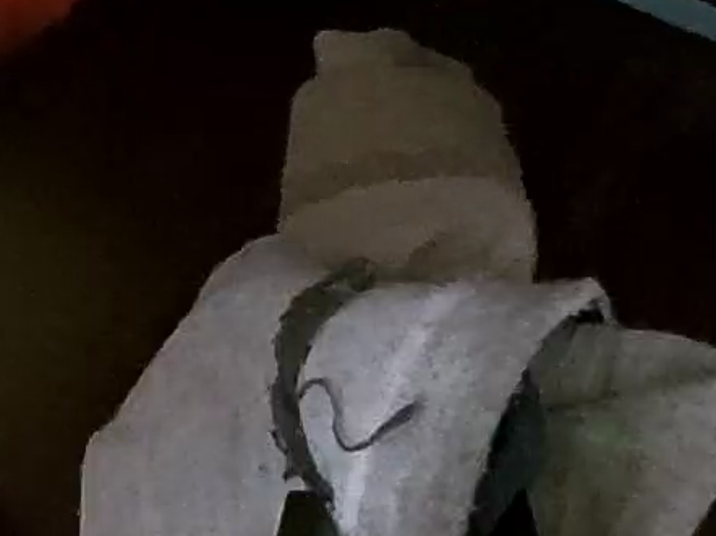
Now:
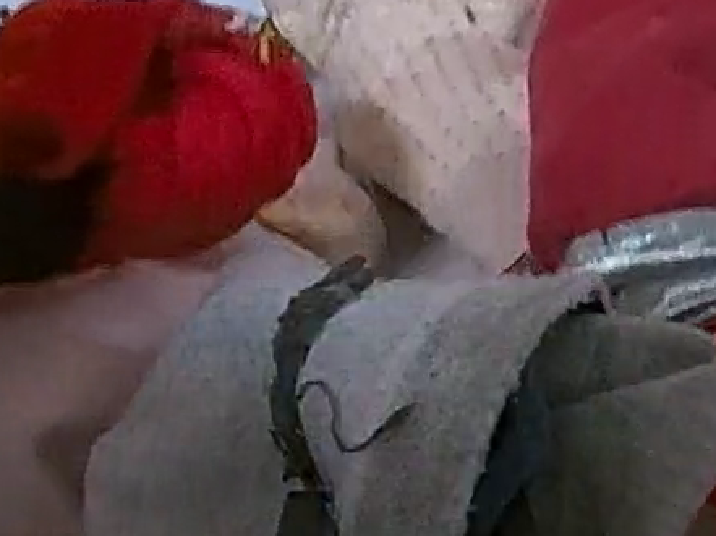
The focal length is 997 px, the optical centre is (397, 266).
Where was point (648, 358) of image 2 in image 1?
moved
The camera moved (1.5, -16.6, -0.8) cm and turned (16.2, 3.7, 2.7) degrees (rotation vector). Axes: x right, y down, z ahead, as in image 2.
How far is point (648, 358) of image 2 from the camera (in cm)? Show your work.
Match in image 1: it moved, so can't triangulate
Depth by eye ~ 12.3 cm
